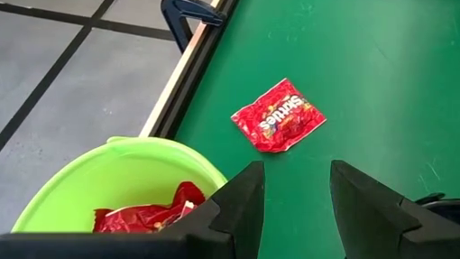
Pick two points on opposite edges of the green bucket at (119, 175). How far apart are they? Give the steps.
Actual size ≈ 11.6 cm
Edges: (25, 206), (200, 155)
Apparent size = √((200 - 25)² + (206 - 155)²) = 182 px
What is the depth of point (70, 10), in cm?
182.9
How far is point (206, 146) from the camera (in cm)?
32.9
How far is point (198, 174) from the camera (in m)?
0.223
